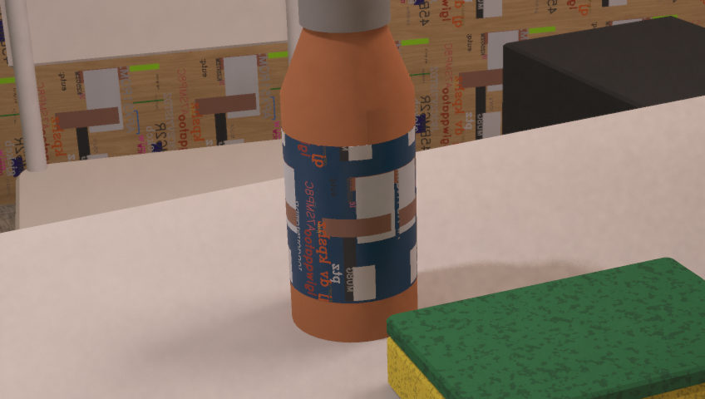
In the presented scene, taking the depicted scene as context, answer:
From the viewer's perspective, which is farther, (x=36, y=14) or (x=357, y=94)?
(x=36, y=14)

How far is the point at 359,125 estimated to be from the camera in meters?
0.429

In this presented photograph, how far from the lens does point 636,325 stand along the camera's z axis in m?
0.410

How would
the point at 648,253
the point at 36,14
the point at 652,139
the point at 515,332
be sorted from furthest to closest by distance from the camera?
the point at 36,14 > the point at 652,139 > the point at 648,253 > the point at 515,332

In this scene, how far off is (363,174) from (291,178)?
0.088 ft

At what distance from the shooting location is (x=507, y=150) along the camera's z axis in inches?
24.62

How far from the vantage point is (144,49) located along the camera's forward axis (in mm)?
1856

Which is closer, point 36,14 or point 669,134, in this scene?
point 669,134

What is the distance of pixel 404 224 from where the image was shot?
45.1 centimetres

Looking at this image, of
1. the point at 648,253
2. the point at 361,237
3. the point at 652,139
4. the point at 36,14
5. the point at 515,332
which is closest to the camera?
the point at 515,332

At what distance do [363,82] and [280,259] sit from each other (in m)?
0.117

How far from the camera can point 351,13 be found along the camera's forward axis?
422 mm

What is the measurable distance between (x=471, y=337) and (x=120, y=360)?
12.3cm

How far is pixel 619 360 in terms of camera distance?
0.391 meters

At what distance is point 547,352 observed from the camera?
39.6 centimetres

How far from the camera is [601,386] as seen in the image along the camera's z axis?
377mm

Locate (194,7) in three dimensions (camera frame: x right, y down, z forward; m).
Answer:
(-0.218, -0.266, 1.850)

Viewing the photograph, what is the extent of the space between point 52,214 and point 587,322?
1.394 meters

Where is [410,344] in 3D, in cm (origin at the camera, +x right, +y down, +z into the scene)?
(1.7, 4.4, 40.5)

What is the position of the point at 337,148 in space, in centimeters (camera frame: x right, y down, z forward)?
(-0.5, -1.6, 43.1)

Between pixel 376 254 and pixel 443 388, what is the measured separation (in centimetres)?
7.5

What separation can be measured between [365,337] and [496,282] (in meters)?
0.066
